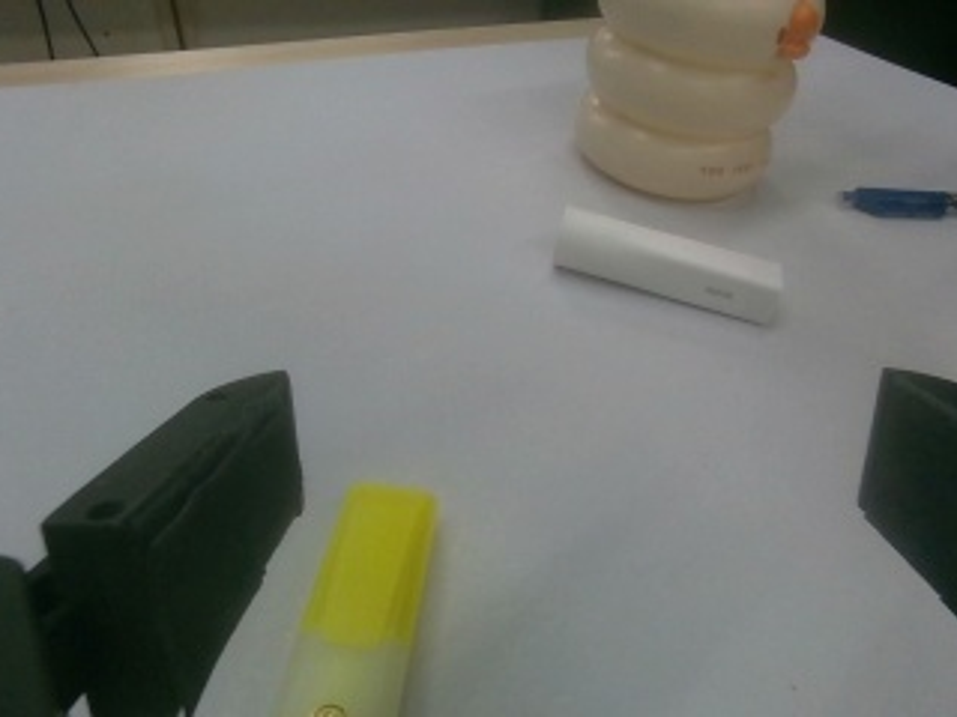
<question>Which is nearest the camera out of the yellow highlighter at [351, 652] and the white eraser at [722, 279]?
A. the yellow highlighter
B. the white eraser</question>
<answer>A. the yellow highlighter</answer>
<question>What would you say the width of the white eraser at [722, 279] is?
A. 4.7 cm
B. 9.9 cm
C. 2.2 cm
D. 1.0 cm</question>
<answer>C. 2.2 cm</answer>
<question>So how long's the white eraser at [722, 279]?
A. 18.2 cm
B. 4.1 cm
C. 2.0 cm
D. 8.7 cm</question>
<answer>D. 8.7 cm</answer>
